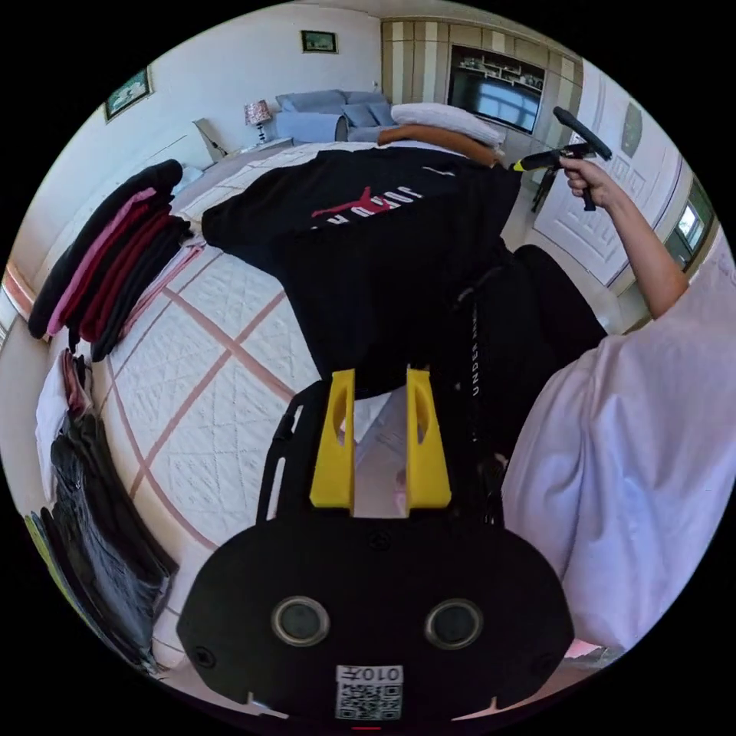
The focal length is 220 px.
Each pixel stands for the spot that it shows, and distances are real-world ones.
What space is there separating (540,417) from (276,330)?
278mm

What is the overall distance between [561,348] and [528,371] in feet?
0.28

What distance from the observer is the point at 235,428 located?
0.545 feet

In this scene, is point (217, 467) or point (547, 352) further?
point (547, 352)

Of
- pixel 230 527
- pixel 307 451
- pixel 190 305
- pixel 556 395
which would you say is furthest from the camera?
pixel 190 305

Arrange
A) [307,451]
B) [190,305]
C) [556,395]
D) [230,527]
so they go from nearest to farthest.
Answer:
[307,451] → [230,527] → [556,395] → [190,305]

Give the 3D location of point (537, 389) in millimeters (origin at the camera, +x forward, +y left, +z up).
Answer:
(216, -205, -17)

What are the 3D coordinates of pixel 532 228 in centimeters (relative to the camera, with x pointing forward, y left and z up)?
(128.5, -141.5, 128.5)

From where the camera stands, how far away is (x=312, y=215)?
27.4 cm

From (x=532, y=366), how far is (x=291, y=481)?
296mm

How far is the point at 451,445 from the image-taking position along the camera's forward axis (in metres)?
0.08

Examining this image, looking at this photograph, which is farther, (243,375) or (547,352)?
(547,352)

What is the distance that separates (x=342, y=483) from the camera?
6.6 cm

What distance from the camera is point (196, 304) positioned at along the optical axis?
21.8 cm

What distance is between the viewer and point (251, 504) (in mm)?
149

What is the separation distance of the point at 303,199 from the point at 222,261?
0.601 feet

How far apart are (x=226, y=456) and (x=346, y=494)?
15.6 cm

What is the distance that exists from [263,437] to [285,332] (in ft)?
0.33

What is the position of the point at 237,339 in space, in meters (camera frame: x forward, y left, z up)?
(0.196, 0.138, 0.037)

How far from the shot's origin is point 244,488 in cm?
15.1

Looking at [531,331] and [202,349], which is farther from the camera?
[531,331]

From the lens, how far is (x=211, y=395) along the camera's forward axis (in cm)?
17.4

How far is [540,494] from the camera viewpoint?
0.13 m
